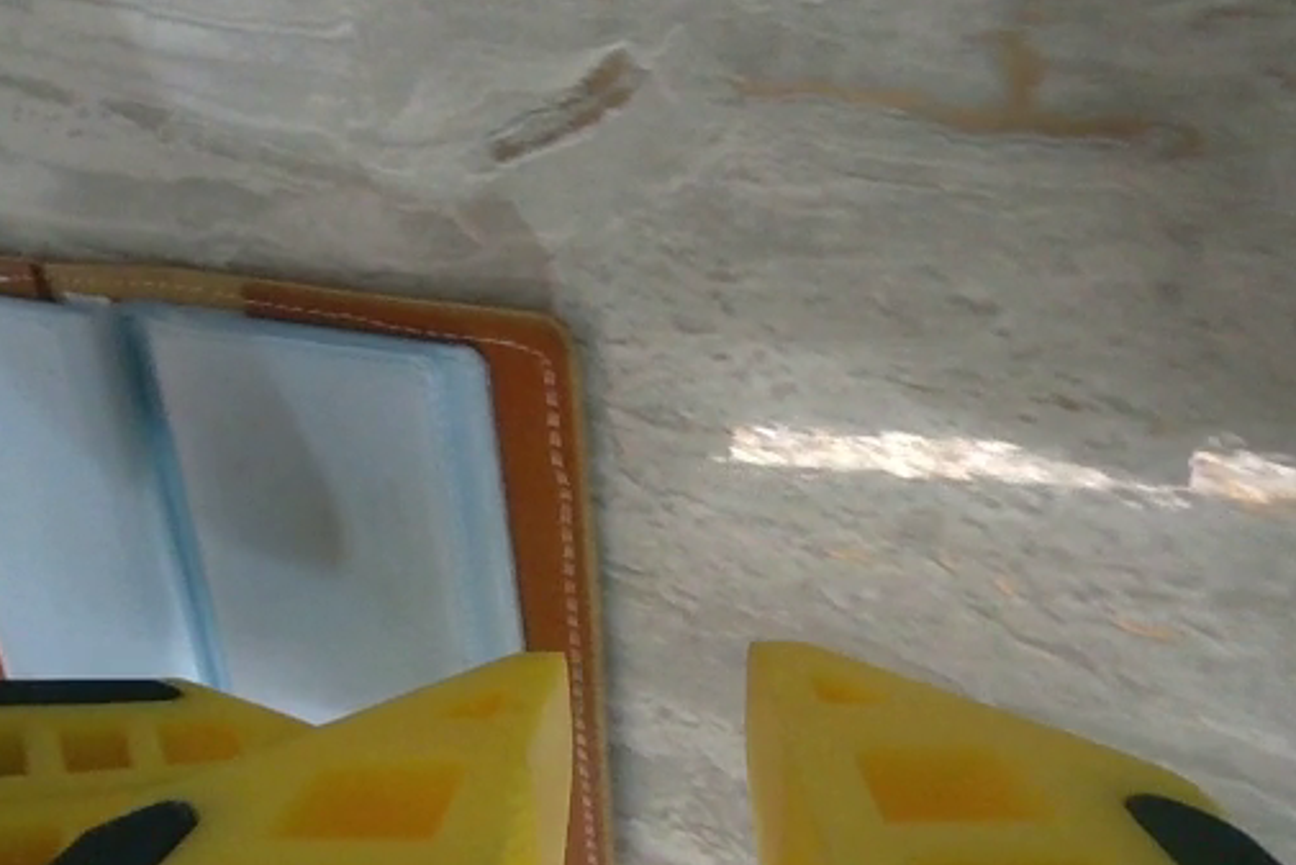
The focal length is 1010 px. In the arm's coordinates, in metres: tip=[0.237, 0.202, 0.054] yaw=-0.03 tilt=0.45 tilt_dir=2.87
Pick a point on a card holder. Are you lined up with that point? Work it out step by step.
Card holder: at (340, 471)
Spot straight below the gripper: (794, 491)
Gap right in the image ≈ -0.065 m
Gap up in the image ≈ -0.004 m
Image right, in the arm's axes = (cos(yaw), sin(yaw)) = (cos(-0.03), sin(-0.03)) = (1.000, -0.030)
Image up, in the arm's axes = (-sin(yaw), cos(yaw)) = (0.030, 1.000)
Move = gap right × image right + gap up × image up = -0.065 × (1.000, -0.030) + (-0.004) × (0.030, 1.000) = (-0.065, -0.002) m
Goal = tip + move = (0.237, 0.202) + (-0.065, -0.002) = (0.172, 0.200) m
Length of the move = √((-0.065)² + (-0.002)²) = 0.065 m
Lined up (within 0.02 m)? 0.065 ≥ 0.02, so no
